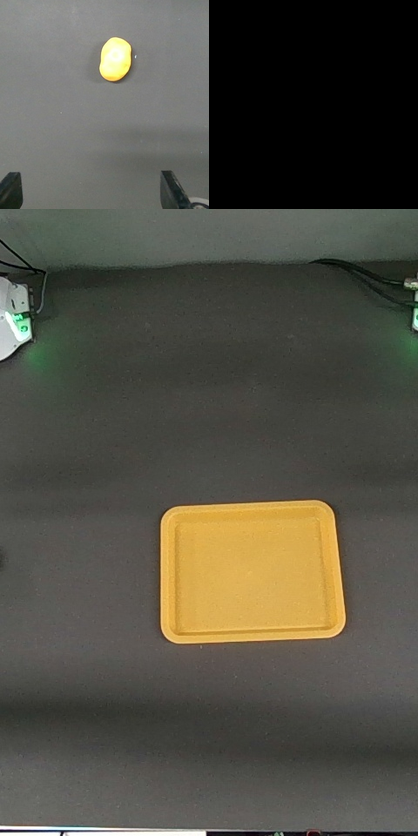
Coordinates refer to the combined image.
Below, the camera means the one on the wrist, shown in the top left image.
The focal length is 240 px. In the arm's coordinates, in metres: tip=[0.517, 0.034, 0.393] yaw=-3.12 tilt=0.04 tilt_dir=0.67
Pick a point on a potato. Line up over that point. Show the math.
Potato: at (115, 59)
Where the gripper would land: (108, 104)
Error right in the picture ≈ 0.019 m
Error up in the picture ≈ 0.102 m
Picture right, in the arm's axes = (cos(yaw), sin(yaw)) = (cos(-3.12), sin(-3.12)) = (-1.000, -0.022)
Picture up, in the arm's axes = (-sin(yaw), cos(yaw)) = (0.022, -1.000)
Move = error right · picture right + error up · picture up = 0.019 · (-1.000, -0.022) + 0.102 · (0.022, -1.000) = (-0.017, -0.102) m
Goal = tip + move = (0.517, 0.034) + (-0.017, -0.102) = (0.500, -0.068) m
Distance to move = √((-0.017)² + (-0.102)²) = 0.103 m
Already lined up (within 0.02 m)? 0.103 ≥ 0.02, so no
